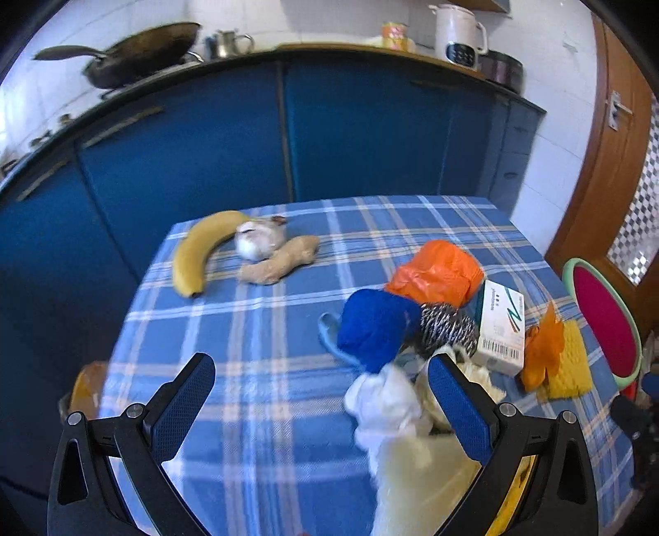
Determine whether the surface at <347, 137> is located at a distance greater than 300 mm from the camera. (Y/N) Y
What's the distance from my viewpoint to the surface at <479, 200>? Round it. 38 cm
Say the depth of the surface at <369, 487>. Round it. 12 cm
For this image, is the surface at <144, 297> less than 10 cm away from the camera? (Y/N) N
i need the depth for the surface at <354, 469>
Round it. 13 cm
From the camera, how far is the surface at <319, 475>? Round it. 13 cm
